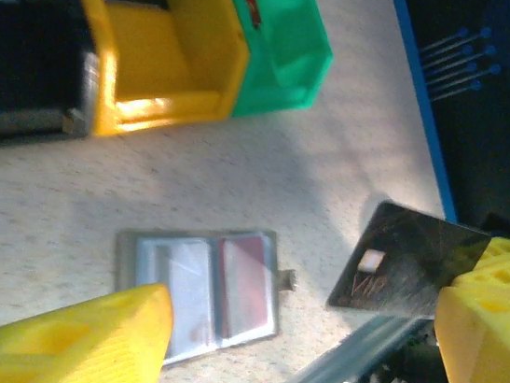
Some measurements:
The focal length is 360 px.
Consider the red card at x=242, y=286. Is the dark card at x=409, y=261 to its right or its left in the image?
Right.
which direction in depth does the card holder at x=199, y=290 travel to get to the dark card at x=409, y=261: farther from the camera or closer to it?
Closer.
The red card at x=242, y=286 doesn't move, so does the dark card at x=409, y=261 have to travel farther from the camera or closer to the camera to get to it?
Farther.
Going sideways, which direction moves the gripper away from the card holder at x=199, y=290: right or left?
Right.
